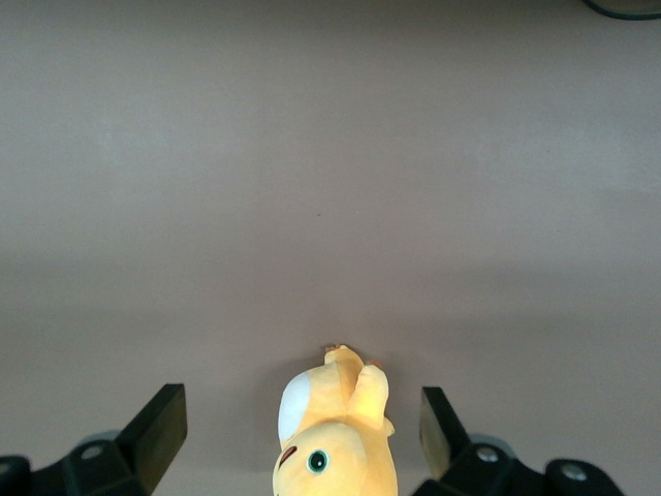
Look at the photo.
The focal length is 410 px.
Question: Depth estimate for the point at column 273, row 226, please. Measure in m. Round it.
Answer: about 0.53 meters

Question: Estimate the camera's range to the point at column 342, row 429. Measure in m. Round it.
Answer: about 0.42 meters

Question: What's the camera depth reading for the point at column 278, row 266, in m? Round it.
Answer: about 0.53 meters

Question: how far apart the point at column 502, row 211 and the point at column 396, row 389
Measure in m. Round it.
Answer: about 0.27 meters

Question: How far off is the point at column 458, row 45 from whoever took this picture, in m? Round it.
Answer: about 0.50 meters

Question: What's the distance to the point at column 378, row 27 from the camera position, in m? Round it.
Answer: about 0.50 meters

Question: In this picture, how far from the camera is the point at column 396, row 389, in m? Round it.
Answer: about 0.55 meters

